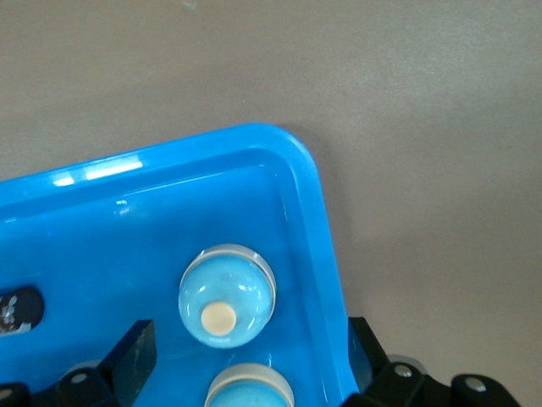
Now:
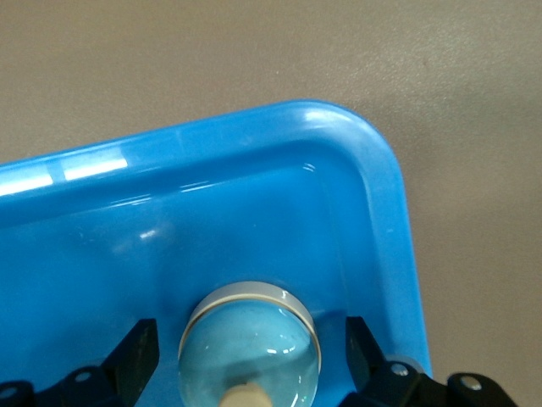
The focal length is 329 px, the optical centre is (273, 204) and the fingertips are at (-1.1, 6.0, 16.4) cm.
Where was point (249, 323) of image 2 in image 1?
[226, 267]
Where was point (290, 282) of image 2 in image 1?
[258, 247]
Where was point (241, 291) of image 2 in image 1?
[221, 248]
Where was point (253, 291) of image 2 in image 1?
[230, 248]
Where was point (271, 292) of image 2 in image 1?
[243, 250]
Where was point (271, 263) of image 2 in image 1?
[243, 232]
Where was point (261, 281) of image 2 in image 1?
[236, 243]
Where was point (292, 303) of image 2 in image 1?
[258, 260]
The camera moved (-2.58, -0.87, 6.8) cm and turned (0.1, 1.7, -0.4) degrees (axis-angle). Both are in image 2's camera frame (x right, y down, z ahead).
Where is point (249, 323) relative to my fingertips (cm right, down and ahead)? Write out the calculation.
In image 1: (226, 267)
Lens distortion: small
Without the rotation = (226, 267) rotated by (-0.1, -1.7, 0.4) degrees = (216, 268)
Disparity in y = 268 - 323 = -55 px
Pixels from centre = 268 - 204 = 64 px
Depth = (focal length * move down - pixels from centre * move ahead) / disparity = (329 * (-0.87) - 64 * 6.8) / (-55) = (-286.23 - 435.2) / (-55) = -721.43 / (-55) = 13.1 cm
Right of the camera = (x - centre x) * depth / focal length = (249 - 273) * 13.1 / 329 = -1.0 cm
Down from the camera = (y - centre y) * depth / focal length = (323 - 204) * 13.1 / 329 = 4.7 cm
From the fingertips = (right, down, depth) - fingertips = (-1.0, 4.7, 13.1) - (-1.1, 6.0, 16.4) = (0.1, -1.3, -3.3) cm
Between the fingers? maybe
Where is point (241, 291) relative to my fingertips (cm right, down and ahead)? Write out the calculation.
In image 1: (221, 248)
Lens distortion: small
Without the rotation = (221, 248) rotated by (-0.1, -1.7, 0.4) degrees = (211, 248)
Disparity in y = 248 - 291 = -43 px
Pixels from centre = 248 - 204 = 44 px
Depth = (focal length * move down - pixels from centre * move ahead) / disparity = (329 * (-0.87) - 44 * 6.8) / (-43) = (-286.23 - 299.2) / (-43) = -585.43 / (-43) = 13.6 cm
Right of the camera = (x - centre x) * depth / focal length = (241 - 273) * 13.6 / 329 = -1.3 cm
Down from the camera = (y - centre y) * depth / focal length = (291 - 204) * 13.6 / 329 = 3.6 cm
From the fingertips = (right, down, depth) - fingertips = (-1.3, 3.6, 13.6) - (-1.1, 6.0, 16.4) = (-0.2, -2.4, -2.8) cm
Between the fingers? no
